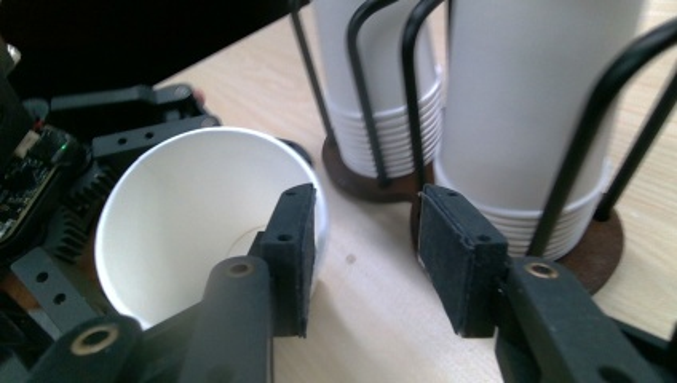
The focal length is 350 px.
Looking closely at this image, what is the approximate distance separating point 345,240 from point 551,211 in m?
0.126

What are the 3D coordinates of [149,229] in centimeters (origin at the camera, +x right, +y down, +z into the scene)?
(-7.1, 1.4, 13.1)

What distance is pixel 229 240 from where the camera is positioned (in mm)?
170

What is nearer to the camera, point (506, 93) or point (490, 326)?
point (490, 326)

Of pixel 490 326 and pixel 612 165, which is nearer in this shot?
pixel 490 326

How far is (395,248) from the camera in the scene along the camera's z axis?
21.2cm

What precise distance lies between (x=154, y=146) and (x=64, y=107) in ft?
0.126

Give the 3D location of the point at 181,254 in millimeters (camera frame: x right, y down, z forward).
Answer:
(-66, 26, 146)

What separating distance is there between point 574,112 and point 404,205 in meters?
0.128

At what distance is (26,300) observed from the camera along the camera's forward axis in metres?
0.112

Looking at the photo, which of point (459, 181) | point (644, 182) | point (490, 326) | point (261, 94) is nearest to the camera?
point (490, 326)

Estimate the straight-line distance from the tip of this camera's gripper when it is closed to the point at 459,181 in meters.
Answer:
0.066

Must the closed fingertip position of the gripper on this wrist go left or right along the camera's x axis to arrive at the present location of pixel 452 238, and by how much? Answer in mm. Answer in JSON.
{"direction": "right", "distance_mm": 18}

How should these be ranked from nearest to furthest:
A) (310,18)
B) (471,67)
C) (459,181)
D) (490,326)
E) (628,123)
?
(490,326), (471,67), (459,181), (628,123), (310,18)

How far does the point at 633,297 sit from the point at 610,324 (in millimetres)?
149

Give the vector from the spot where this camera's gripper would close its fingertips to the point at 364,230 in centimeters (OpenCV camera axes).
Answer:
(0.9, 1.7, 11.3)

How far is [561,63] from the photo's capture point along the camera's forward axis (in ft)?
0.340

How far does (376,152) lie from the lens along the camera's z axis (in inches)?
8.33

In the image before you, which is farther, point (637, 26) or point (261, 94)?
point (261, 94)

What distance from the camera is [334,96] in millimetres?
211

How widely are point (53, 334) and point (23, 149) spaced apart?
2.63 inches

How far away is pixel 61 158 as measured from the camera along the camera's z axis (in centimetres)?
12.4

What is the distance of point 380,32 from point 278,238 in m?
0.137

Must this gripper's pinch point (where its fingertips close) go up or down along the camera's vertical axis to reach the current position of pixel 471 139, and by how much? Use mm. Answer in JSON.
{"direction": "up", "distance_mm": 29}

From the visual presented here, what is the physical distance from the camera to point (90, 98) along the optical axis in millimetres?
137

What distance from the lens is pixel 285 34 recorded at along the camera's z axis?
47.3 centimetres

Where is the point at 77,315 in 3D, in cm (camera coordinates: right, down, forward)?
(-7.9, 3.7, 10.4)
